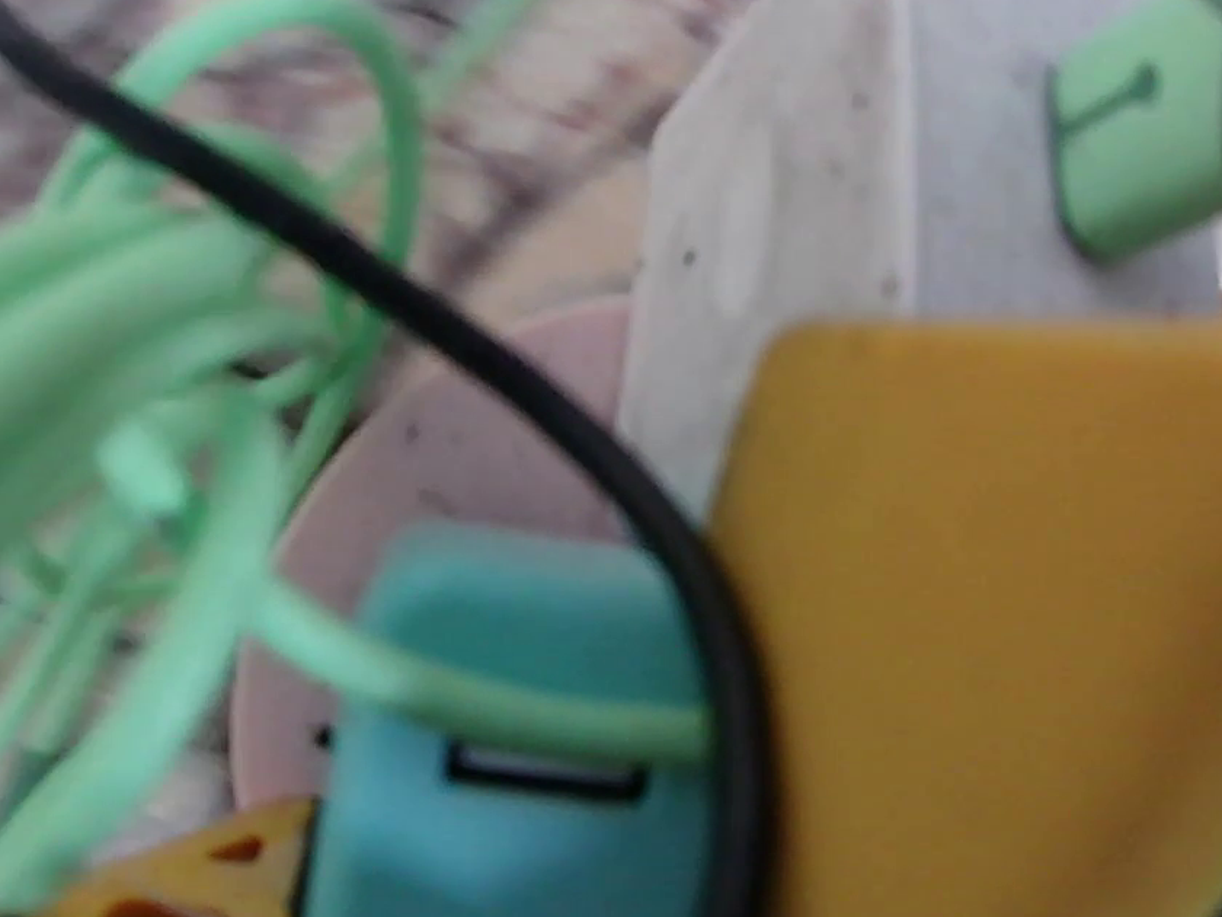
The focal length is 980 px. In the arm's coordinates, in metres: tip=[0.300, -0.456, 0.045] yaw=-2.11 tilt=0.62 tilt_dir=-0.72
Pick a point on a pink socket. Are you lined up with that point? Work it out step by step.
Pink socket: pixel (444, 456)
Going straight down, the gripper lands at: (428, 810)
Offset right in the image ~ 0.003 m
Offset up in the image ~ 0.037 m
Image right, in the arm's axes = (cos(yaw), sin(yaw)) = (cos(-2.11), sin(-2.11)) = (-0.513, -0.858)
Image up, in the arm's axes = (-sin(yaw), cos(yaw)) = (0.858, -0.513)
Move = offset right * image right + offset up * image up = 0.003 * (-0.513, -0.858) + 0.037 * (0.858, -0.513) = (0.030, -0.022) m
New position = tip + move = (0.300, -0.456) + (0.030, -0.022) = (0.330, -0.478) m
Length of the move = sqrt(0.030**2 + (-0.022)**2) = 0.037 m
Lined up (within 0.02 m)? 0.037 >= 0.02, so no
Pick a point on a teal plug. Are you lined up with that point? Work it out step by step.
Teal plug: pixel (498, 805)
Going straight down, the gripper lands at: (428, 810)
Offset right in the image ~ -0.001 m
Offset up in the image ~ 0.013 m
Image right, in the arm's axes = (cos(yaw), sin(yaw)) = (cos(-2.11), sin(-2.11)) = (-0.513, -0.858)
Image up, in the arm's axes = (-sin(yaw), cos(yaw)) = (0.858, -0.513)
Move = offset right * image right + offset up * image up = -0.001 * (-0.513, -0.858) + 0.013 * (0.858, -0.513) = (0.012, -0.006) m
New position = tip + move = (0.300, -0.456) + (0.012, -0.006) = (0.312, -0.462) m
Length of the move = sqrt(0.012**2 + (-0.006)**2) = 0.013 m
Lined up (within 0.02 m)? 0.013 < 0.02, so yes
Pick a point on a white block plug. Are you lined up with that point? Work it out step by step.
White block plug: pixel (877, 155)
Going straight down, the gripper lands at: (428, 810)
Offset right in the image ~ 0.021 m
Offset up in the image ~ 0.053 m
Image right, in the arm's axes = (cos(yaw), sin(yaw)) = (cos(-2.11), sin(-2.11)) = (-0.513, -0.858)
Image up, in the arm's axes = (-sin(yaw), cos(yaw)) = (0.858, -0.513)
Move = offset right * image right + offset up * image up = 0.021 * (-0.513, -0.858) + 0.053 * (0.858, -0.513) = (0.035, -0.045) m
New position = tip + move = (0.300, -0.456) + (0.035, -0.045) = (0.335, -0.501) m
Length of the move = sqrt(0.035**2 + (-0.045)**2) = 0.057 m
Lined up (within 0.02 m)? 0.057 >= 0.02, so no
